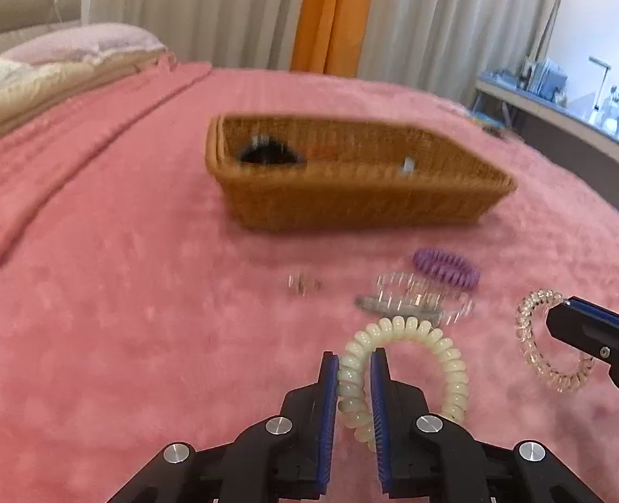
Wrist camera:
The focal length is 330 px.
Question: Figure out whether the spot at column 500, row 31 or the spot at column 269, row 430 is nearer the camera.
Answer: Of the spot at column 269, row 430 and the spot at column 500, row 31, the camera is closer to the spot at column 269, row 430.

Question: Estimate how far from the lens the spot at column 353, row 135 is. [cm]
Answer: The image puts the spot at column 353, row 135 at a depth of 39.0 centimetres.

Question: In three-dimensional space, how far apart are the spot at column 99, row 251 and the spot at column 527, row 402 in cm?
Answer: Between the spot at column 99, row 251 and the spot at column 527, row 402, the distance is 31.6 centimetres.

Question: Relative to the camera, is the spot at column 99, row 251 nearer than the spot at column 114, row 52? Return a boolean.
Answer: true

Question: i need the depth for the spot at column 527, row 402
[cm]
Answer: The image puts the spot at column 527, row 402 at a depth of 15.0 centimetres.

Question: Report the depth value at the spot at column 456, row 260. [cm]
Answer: The spot at column 456, row 260 sits 25.6 centimetres from the camera.

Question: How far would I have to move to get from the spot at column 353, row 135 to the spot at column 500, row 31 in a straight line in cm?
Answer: distance from the spot at column 353, row 135 to the spot at column 500, row 31 is roughly 231.2 centimetres

